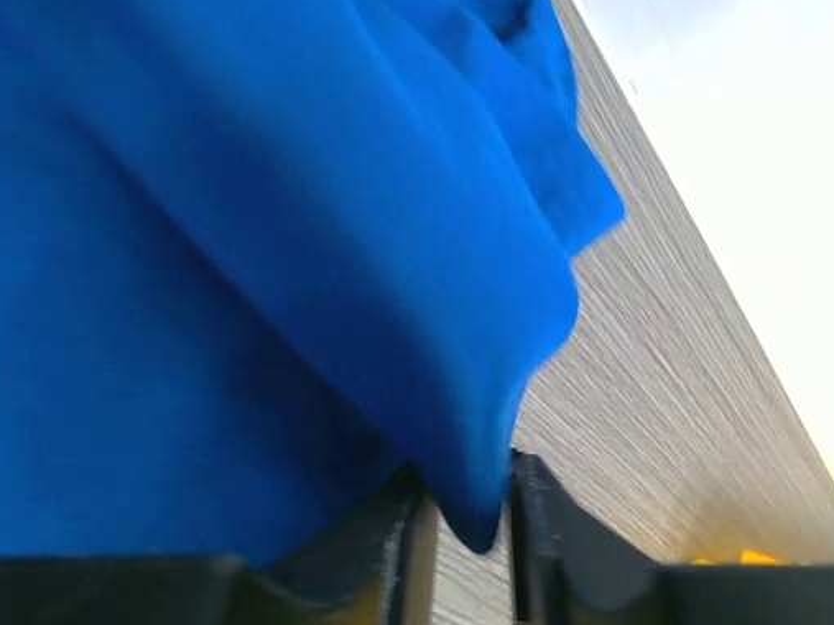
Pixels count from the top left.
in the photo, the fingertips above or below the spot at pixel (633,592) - above
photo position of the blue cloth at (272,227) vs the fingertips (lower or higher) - higher
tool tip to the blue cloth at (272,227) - 6.7cm
